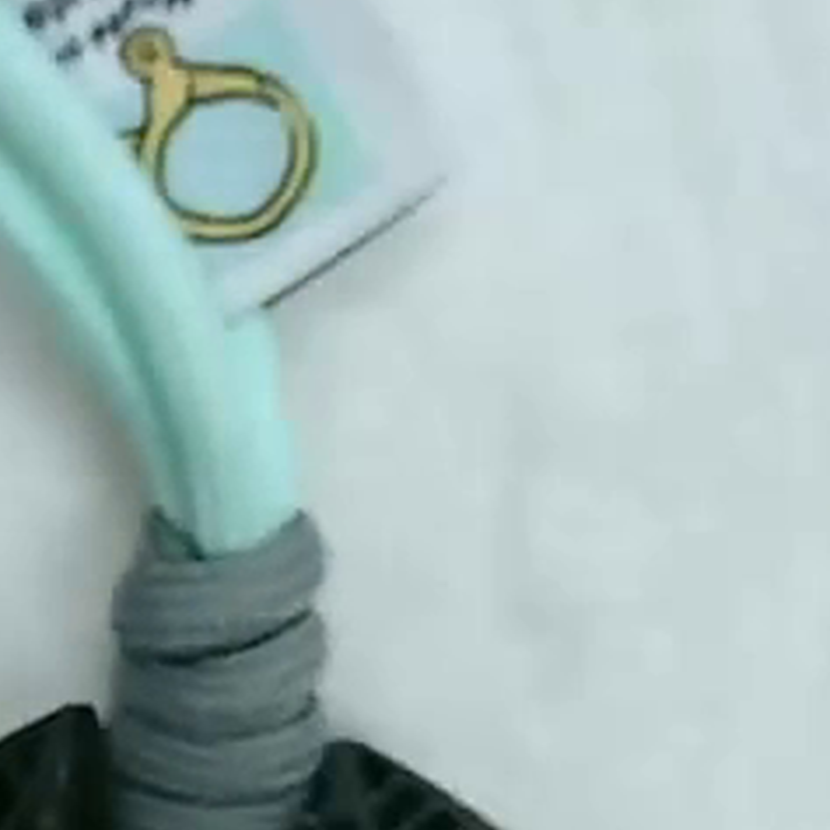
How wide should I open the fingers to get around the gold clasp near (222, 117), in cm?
1.3 centimeters
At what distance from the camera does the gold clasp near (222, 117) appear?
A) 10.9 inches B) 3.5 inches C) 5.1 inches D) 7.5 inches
C
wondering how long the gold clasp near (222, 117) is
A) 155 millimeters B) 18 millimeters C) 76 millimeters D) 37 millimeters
B
